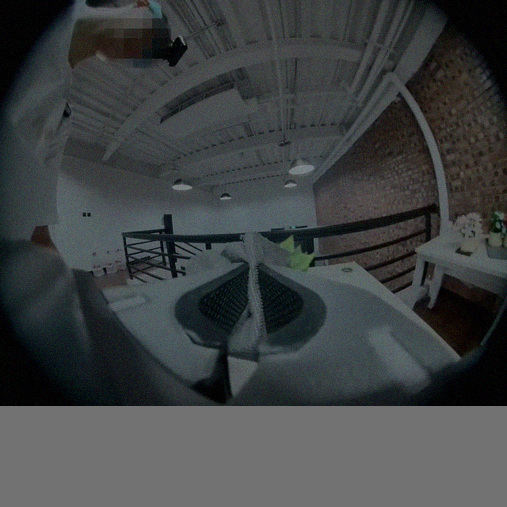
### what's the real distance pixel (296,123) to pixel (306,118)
25cm

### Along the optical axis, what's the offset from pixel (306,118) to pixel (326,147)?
123cm

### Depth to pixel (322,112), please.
190cm

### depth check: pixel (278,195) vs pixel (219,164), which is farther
Pixel (278,195)

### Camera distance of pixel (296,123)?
229cm

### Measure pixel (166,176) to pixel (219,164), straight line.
194cm

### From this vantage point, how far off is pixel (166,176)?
363cm

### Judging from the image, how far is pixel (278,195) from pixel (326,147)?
295cm

